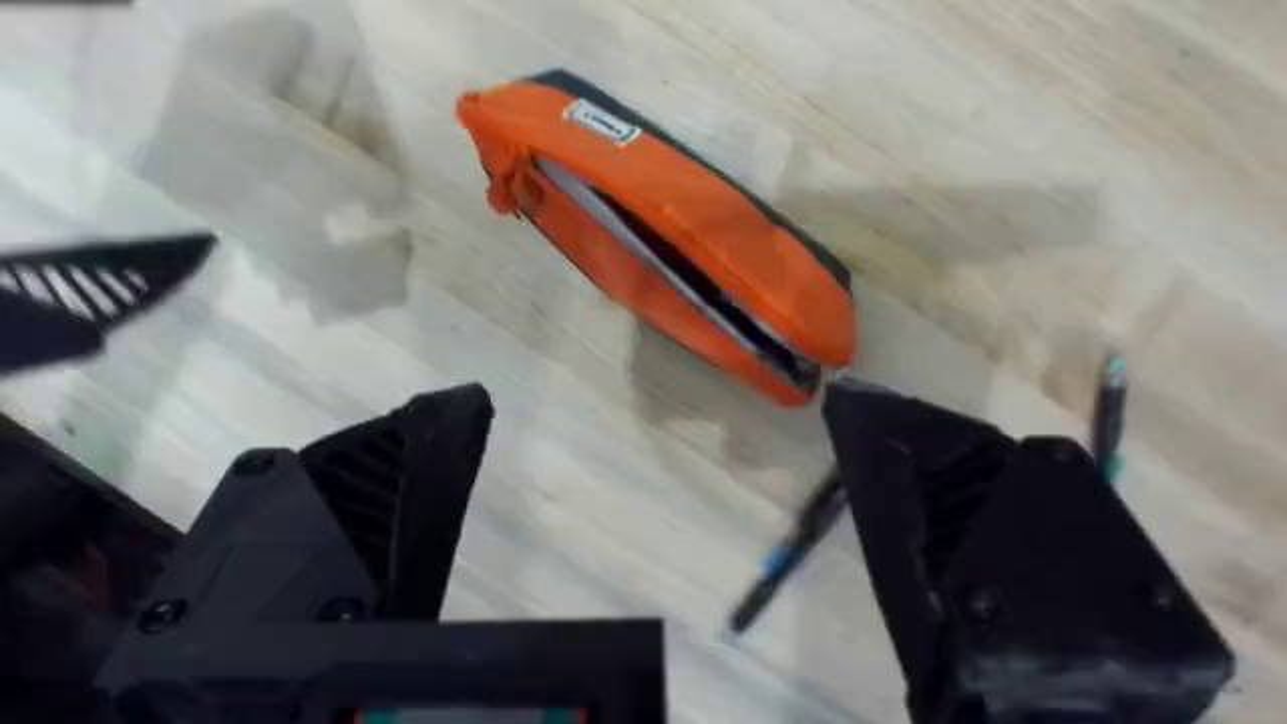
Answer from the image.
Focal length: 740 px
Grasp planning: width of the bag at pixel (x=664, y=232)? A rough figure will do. 0.09 meters
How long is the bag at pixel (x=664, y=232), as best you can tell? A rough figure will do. 0.23 meters
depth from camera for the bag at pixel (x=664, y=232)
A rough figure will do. 0.32 meters
